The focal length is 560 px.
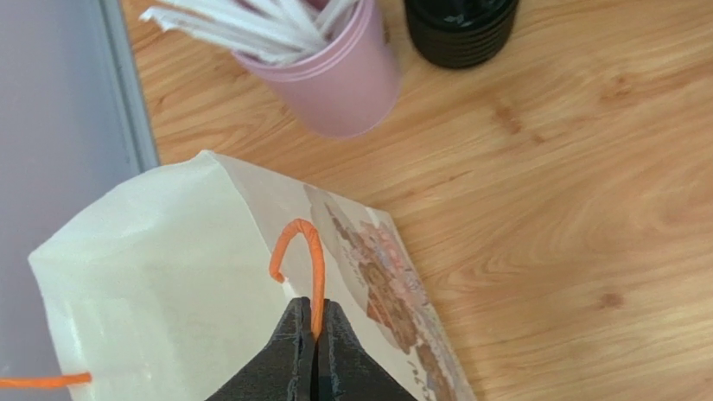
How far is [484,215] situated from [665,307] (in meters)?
0.152

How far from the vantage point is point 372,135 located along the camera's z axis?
1.690 ft

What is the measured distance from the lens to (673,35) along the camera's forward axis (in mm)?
475

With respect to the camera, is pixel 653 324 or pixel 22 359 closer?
pixel 22 359

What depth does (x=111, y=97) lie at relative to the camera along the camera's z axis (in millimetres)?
637

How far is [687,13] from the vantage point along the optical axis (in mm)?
476

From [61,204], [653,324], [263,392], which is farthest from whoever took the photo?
[61,204]

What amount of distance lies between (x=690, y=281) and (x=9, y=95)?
1.883 feet

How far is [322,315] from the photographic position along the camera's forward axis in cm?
12.7

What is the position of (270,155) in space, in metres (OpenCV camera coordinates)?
(-0.083, -0.041, 0.535)

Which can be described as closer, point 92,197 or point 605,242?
point 605,242

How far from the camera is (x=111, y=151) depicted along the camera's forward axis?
591mm

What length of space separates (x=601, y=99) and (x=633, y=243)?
0.119 metres

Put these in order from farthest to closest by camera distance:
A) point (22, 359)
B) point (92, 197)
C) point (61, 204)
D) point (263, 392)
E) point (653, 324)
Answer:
point (92, 197) → point (61, 204) → point (653, 324) → point (22, 359) → point (263, 392)

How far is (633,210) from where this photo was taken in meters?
0.456

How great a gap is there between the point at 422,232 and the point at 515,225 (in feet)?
0.252

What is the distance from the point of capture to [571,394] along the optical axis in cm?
44.0

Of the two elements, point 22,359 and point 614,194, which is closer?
point 22,359

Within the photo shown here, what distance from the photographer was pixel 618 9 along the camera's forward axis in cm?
48.8

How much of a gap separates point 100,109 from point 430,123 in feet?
1.181

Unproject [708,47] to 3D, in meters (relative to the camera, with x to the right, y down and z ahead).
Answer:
(0.274, -0.118, 0.467)

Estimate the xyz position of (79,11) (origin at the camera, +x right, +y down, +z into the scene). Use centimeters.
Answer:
(-31.8, -21.5, 63.6)

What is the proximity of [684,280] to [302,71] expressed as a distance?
0.327 metres
